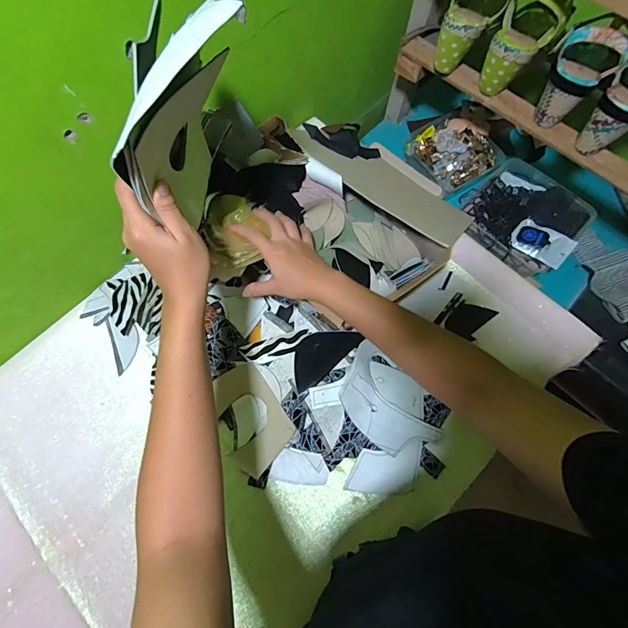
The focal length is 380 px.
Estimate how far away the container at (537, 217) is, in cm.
75.4
